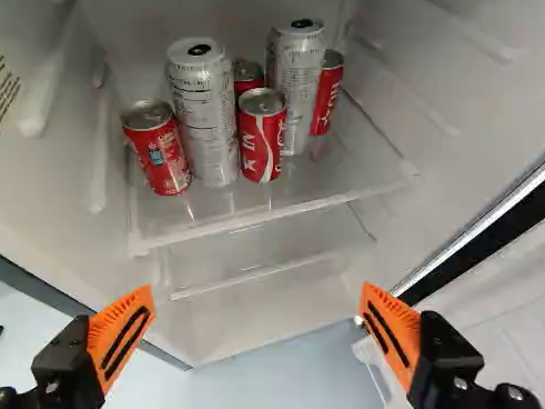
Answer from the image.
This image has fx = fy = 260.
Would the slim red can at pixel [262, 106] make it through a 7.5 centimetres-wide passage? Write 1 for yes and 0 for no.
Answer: 1
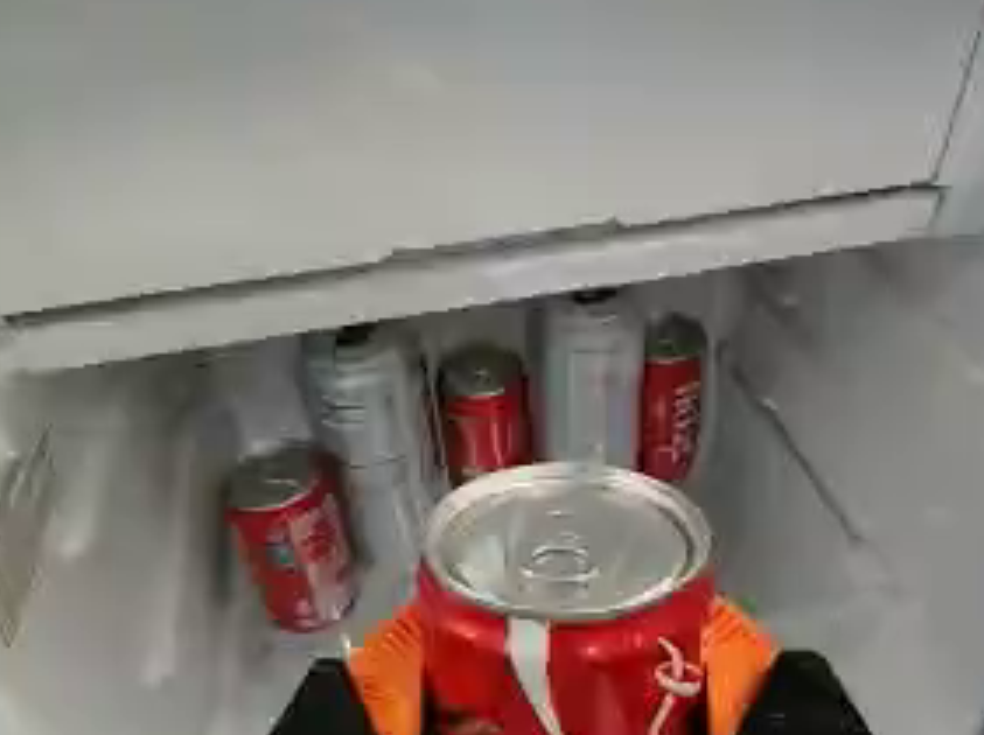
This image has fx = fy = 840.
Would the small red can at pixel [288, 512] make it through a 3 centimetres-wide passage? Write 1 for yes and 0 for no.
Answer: 0
